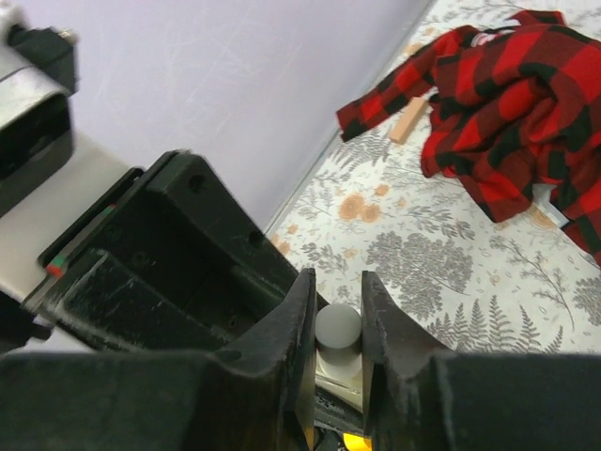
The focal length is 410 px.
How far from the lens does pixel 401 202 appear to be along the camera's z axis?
22.12 inches

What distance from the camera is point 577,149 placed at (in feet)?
1.113

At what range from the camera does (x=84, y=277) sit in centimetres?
12.8

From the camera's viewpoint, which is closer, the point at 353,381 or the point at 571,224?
the point at 353,381

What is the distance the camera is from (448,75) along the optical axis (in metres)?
0.471

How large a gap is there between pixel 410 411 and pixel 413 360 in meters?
0.024

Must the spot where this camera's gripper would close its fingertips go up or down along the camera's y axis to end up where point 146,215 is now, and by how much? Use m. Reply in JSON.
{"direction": "up", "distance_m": 0.024}

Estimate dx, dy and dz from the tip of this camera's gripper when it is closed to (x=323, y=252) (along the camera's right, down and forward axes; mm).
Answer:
(22, 21, 472)

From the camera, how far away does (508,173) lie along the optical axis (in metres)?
0.400

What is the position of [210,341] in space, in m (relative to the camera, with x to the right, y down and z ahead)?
(-0.032, 0.042, 0.149)

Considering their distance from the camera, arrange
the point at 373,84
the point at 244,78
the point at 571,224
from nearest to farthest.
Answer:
the point at 571,224 → the point at 244,78 → the point at 373,84

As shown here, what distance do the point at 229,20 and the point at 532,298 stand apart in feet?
1.870

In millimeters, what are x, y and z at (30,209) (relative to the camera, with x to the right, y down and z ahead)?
(-86, -5, 139)

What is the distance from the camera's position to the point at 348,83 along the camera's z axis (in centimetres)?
78.0

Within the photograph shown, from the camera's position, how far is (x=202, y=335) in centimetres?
14.8

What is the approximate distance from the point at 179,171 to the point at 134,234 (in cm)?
2.8

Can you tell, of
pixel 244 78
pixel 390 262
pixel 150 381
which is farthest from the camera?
pixel 244 78

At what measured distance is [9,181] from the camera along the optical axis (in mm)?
124

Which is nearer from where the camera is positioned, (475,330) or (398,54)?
(475,330)

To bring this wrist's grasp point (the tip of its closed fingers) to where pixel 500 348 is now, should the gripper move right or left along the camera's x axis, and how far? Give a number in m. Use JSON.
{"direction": "right", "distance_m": 0.191}

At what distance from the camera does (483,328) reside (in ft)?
1.369

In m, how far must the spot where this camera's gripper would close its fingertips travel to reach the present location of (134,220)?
0.076

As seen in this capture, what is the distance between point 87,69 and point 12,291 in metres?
0.526

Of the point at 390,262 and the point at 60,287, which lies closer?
the point at 60,287

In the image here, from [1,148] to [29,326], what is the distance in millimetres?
169

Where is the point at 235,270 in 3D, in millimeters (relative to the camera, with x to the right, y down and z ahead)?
(-25, 18, 165)

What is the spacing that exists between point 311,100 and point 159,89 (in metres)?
0.266
